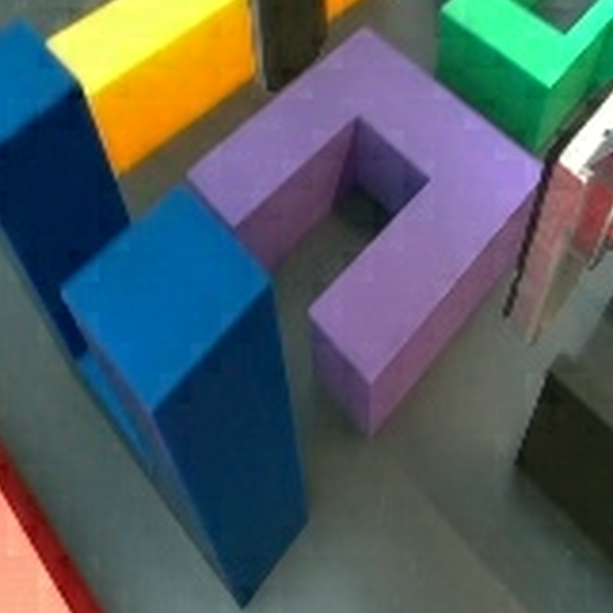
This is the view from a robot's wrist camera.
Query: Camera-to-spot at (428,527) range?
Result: about 7.8 in
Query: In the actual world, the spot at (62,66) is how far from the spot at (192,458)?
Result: about 3.3 in
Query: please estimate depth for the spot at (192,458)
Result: about 5.1 in
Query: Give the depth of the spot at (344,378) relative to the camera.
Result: about 8.1 in
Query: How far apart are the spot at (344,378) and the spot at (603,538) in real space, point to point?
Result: about 3.7 in
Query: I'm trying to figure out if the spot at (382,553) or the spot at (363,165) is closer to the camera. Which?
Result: the spot at (382,553)
